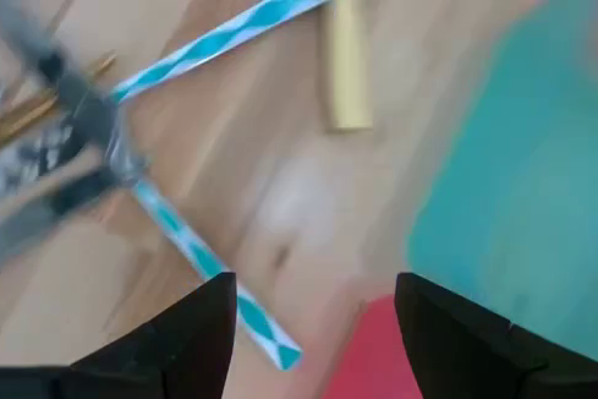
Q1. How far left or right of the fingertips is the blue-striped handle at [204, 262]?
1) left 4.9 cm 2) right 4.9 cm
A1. 1)

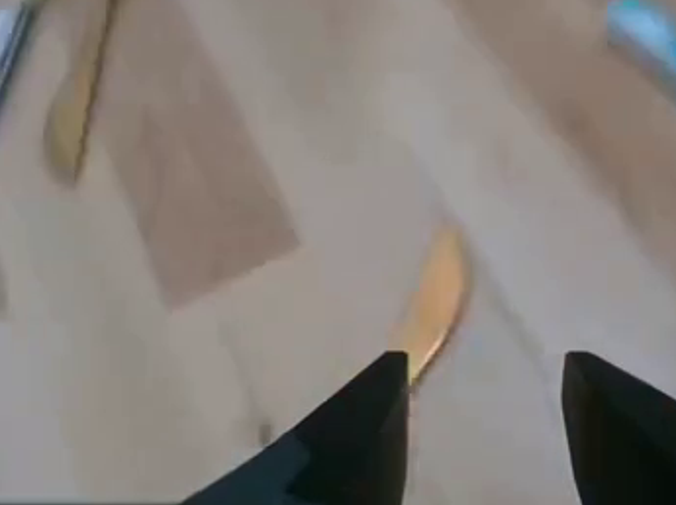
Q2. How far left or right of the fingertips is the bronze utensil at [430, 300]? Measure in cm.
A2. Left 1.1 cm

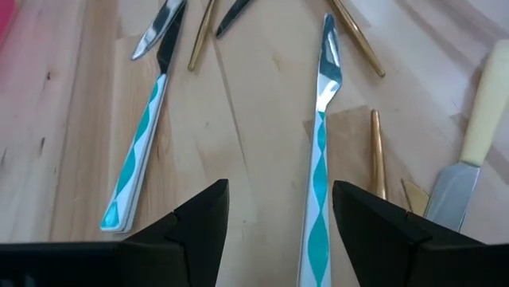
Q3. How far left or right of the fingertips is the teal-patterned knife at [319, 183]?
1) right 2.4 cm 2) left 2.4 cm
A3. 1)

